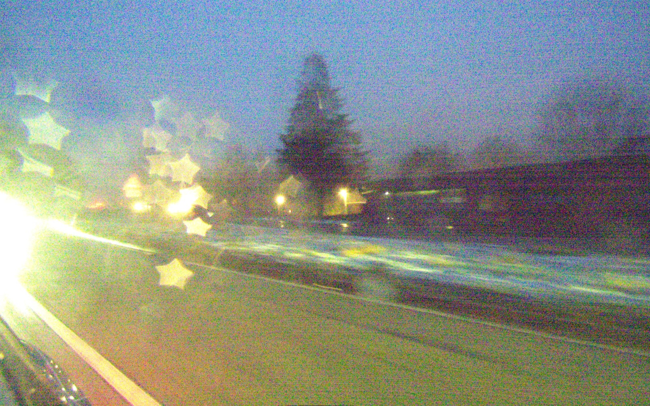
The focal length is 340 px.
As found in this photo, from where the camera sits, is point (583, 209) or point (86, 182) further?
point (583, 209)

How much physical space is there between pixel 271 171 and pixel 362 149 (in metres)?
19.4

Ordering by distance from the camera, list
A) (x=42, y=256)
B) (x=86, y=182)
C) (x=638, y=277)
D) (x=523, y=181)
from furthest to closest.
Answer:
(x=523, y=181)
(x=86, y=182)
(x=42, y=256)
(x=638, y=277)

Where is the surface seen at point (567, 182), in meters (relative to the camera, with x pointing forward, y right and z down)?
(23.41, 17.15, -1.29)

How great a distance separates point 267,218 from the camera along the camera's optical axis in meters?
50.9

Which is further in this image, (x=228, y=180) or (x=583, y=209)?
(x=228, y=180)

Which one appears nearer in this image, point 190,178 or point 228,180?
point 190,178

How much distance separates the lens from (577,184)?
20.8 metres

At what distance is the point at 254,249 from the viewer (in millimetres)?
11356

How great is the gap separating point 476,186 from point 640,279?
20363 millimetres

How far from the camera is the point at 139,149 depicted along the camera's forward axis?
37.0m

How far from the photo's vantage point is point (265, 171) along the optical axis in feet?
188

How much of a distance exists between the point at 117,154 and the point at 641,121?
34.4m

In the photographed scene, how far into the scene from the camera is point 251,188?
6487 cm

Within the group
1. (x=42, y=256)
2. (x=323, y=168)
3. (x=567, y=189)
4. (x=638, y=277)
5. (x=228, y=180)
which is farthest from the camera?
(x=228, y=180)

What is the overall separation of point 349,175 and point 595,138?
75.8 ft

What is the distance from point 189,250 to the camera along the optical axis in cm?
1048

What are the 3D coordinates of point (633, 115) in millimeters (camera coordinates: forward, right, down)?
(25190, 23404, -6250)

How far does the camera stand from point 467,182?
2699 cm

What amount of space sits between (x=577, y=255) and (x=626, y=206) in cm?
1309

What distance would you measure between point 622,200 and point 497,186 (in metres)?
7.22

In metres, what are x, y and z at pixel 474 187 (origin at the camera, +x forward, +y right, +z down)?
(26.39, 12.08, -1.08)

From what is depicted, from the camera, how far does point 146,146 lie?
121ft
